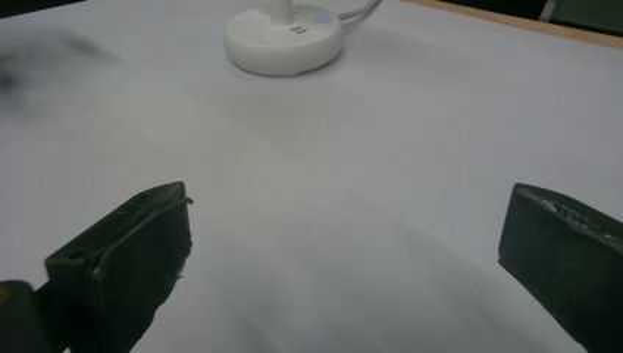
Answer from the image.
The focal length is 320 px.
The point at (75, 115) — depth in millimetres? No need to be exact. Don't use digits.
two hundred fifty-eight millimetres
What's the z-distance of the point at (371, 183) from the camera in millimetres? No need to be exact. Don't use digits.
one hundred ninety-nine millimetres
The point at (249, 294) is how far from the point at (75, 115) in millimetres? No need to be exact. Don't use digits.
two hundred twenty-two millimetres
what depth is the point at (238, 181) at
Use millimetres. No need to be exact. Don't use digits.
two hundred three millimetres
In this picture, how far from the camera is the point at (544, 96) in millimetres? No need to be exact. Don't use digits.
two hundred sixty-three millimetres
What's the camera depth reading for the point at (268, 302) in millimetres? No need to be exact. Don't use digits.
one hundred forty-nine millimetres
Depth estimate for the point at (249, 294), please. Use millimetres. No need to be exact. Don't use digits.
one hundred fifty-one millimetres
